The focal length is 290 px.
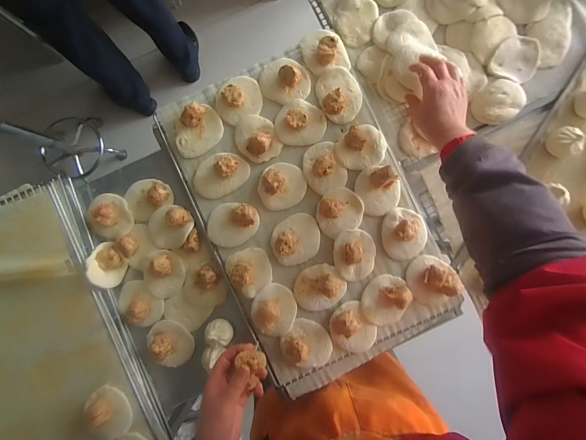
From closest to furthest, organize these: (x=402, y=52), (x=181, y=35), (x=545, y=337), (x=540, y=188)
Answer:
(x=545, y=337) < (x=540, y=188) < (x=402, y=52) < (x=181, y=35)

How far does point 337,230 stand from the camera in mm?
563

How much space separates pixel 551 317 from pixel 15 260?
83.7 centimetres

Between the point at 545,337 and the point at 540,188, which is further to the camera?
the point at 540,188

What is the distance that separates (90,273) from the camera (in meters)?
0.549

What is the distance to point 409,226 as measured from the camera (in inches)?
21.20

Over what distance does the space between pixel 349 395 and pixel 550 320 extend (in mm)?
392

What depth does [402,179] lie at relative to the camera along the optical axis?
566mm

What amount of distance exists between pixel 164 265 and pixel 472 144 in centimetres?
55.9

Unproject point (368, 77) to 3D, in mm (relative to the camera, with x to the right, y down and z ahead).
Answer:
(150, -282, 580)

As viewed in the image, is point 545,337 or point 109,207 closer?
point 545,337

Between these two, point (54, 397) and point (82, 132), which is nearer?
point (54, 397)

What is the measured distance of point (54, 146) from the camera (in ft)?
4.209

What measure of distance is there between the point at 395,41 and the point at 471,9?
15.9 cm

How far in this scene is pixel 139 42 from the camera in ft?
3.850

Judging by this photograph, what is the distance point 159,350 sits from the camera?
57.4cm

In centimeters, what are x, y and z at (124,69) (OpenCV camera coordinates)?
(-68.2, -61.1, 119.1)

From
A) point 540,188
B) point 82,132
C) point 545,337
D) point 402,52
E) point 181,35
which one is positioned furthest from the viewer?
point 82,132

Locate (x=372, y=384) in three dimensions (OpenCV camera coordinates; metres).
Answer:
(0.174, 0.361, 0.646)

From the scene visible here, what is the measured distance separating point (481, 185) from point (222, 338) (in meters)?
0.502

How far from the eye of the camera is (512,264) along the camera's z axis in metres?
0.310

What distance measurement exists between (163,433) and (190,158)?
21.09 inches

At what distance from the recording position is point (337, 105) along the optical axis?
54.7cm
